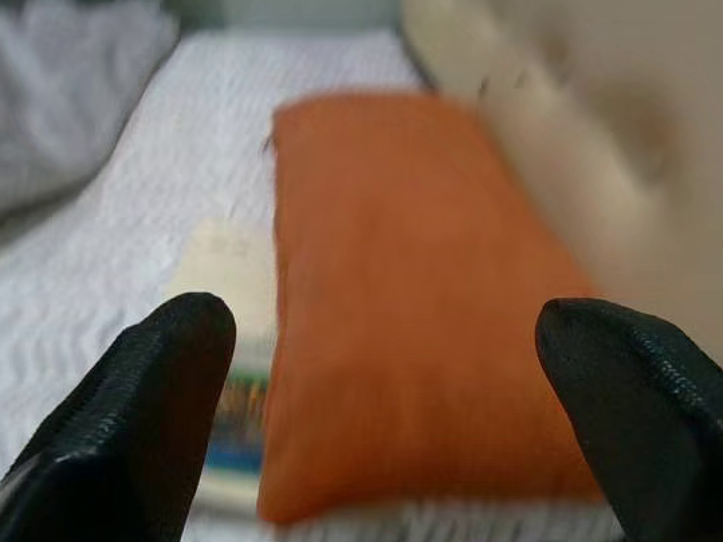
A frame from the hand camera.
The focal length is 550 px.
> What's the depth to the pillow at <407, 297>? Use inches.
13.3 in
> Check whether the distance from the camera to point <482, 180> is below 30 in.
yes
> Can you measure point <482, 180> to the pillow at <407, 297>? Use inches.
6.9 in
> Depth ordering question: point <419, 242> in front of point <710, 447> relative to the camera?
no
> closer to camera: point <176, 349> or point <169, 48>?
point <176, 349>
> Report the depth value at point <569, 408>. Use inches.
3.8 in
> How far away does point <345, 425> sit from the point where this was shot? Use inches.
11.2 in
